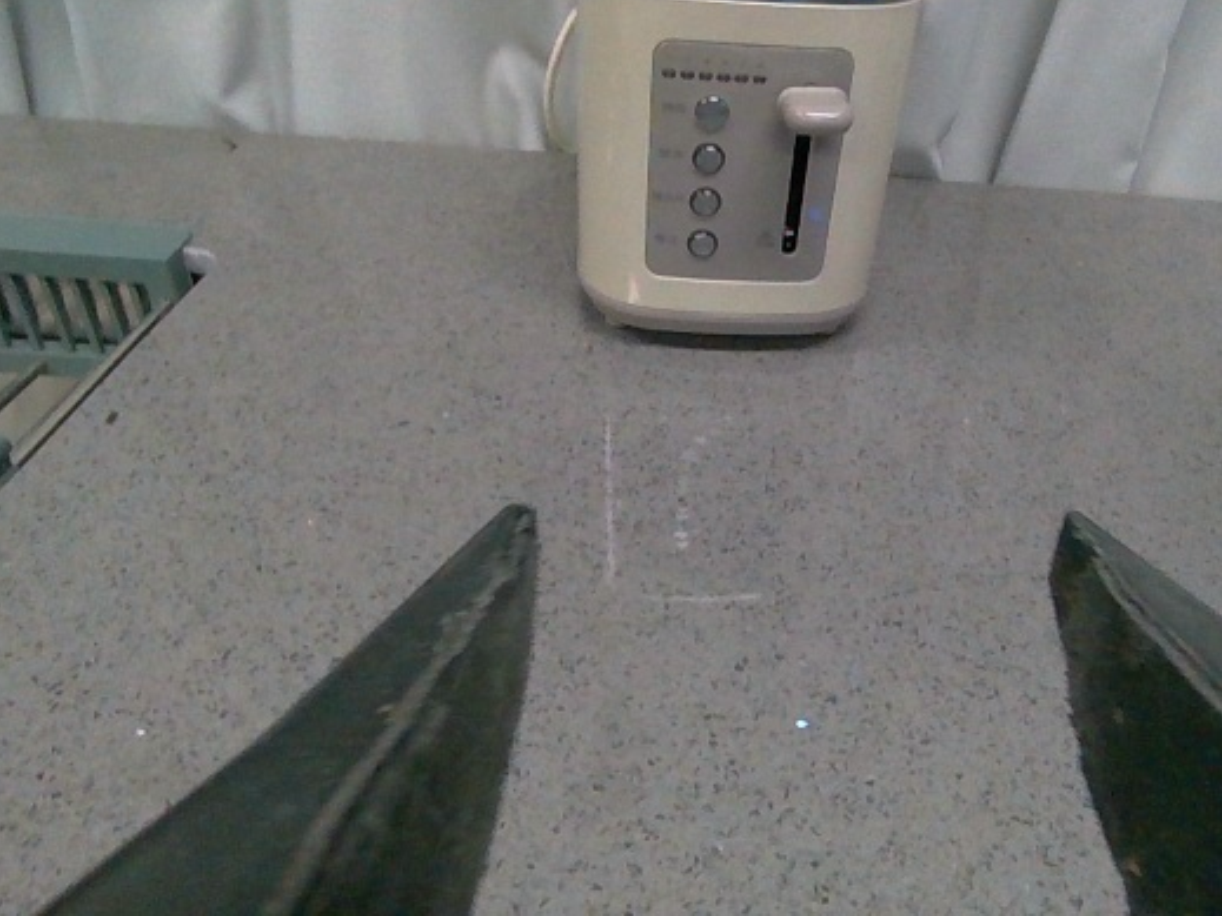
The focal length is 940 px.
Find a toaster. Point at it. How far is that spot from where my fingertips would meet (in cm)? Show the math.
Where the fingertips would meet: at (791, 535), depth ≈ 10.2 cm
Toaster: at (747, 20), depth ≈ 38.9 cm
Ahead = object depth - fingertip depth = 38.9 - 10.2 = 28.7 cm
Right of the fingertips ≈ 1.1 cm
Down from the fingertips ≈ -16.1 cm
Straight-line distance = sqrt(ahead^2 + right^2 + down^2) = sqrt(28.7^2 + 1.1^2 + (-16.1)^2) = 32.9 cm
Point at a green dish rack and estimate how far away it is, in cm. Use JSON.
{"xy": [50, 297], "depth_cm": 55.5}
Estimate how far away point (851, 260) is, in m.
0.461
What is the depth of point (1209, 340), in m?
0.532
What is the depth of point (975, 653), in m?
0.330
